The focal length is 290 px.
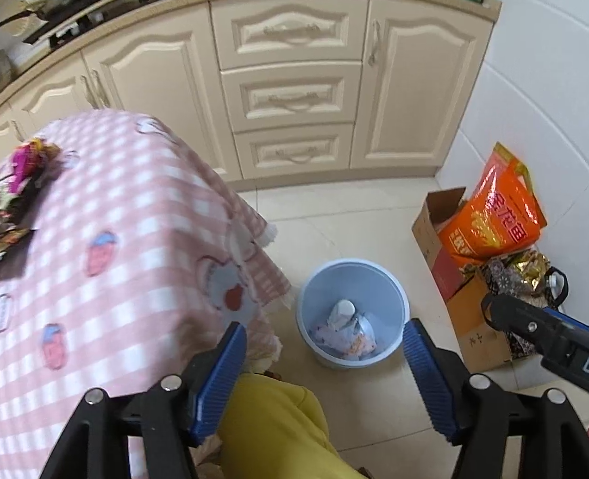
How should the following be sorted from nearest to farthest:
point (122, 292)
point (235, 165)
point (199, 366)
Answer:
point (199, 366) → point (122, 292) → point (235, 165)

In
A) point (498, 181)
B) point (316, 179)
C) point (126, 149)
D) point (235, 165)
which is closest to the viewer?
point (126, 149)

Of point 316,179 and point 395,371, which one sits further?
point 316,179

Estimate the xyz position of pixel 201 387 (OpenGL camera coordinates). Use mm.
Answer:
(-29, -43, -74)

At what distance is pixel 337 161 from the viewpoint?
40.27 inches

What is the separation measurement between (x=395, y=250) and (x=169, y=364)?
930mm

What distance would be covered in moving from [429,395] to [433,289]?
0.900 m

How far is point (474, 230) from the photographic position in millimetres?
715

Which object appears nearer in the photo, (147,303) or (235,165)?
(147,303)

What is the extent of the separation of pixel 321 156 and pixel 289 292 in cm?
71.7

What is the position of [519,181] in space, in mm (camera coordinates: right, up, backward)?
(615, 172, -598)

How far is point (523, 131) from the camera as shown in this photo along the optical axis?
561mm

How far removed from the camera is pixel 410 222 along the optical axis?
39.88 inches

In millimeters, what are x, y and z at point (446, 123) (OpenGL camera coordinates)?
(544, 435, -875)

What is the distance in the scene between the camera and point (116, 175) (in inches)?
7.29

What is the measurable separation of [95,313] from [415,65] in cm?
92.3

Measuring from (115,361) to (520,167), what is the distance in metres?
0.892

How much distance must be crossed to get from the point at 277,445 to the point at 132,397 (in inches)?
9.00

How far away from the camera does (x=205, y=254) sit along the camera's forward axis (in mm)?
182

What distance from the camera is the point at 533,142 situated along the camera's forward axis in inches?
21.00

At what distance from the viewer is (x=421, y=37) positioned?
0.605m

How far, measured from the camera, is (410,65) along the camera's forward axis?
68.9cm
